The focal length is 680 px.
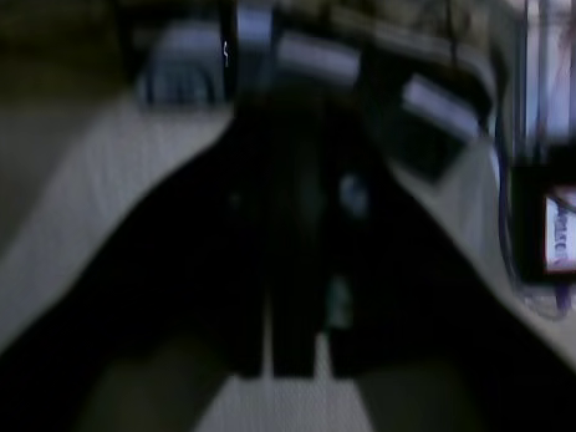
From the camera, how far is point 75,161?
27.83 inches

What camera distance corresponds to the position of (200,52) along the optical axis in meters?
0.617

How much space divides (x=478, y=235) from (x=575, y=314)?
0.153m

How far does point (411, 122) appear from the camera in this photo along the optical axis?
0.626 meters

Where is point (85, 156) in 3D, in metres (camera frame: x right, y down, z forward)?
(-0.212, -0.063, 0.703)

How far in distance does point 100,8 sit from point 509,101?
396mm

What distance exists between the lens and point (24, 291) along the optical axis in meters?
0.775

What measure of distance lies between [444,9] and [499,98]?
0.324 ft

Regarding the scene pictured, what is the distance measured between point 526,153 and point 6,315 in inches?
23.39

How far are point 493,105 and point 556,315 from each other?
0.887ft

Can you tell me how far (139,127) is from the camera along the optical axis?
68.4 centimetres

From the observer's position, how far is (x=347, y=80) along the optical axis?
61.4 cm

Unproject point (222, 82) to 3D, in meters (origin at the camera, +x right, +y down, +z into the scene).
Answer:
(-0.062, -0.125, 0.627)

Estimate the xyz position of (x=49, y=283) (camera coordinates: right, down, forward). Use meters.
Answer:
(-0.268, 0.074, 0.766)

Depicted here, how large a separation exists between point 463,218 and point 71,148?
1.366 ft

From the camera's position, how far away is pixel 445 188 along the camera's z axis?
2.308ft

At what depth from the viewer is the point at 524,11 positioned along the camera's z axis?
57.1cm

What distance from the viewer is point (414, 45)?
0.607 meters
